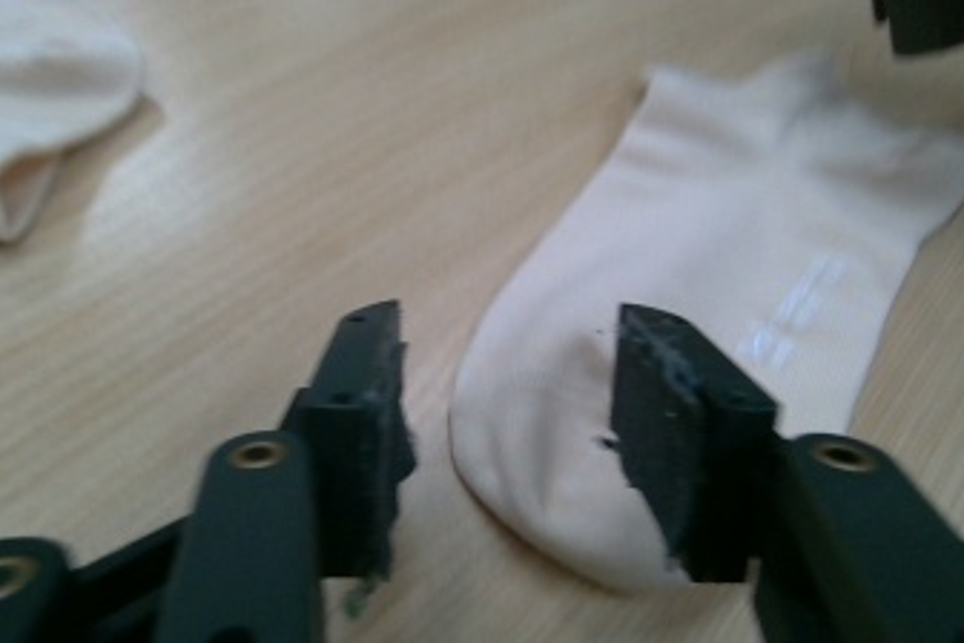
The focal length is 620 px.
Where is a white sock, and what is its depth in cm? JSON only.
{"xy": [761, 205], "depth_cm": 17.2}
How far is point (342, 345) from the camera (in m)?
0.086
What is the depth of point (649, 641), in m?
0.107
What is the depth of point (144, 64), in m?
0.187
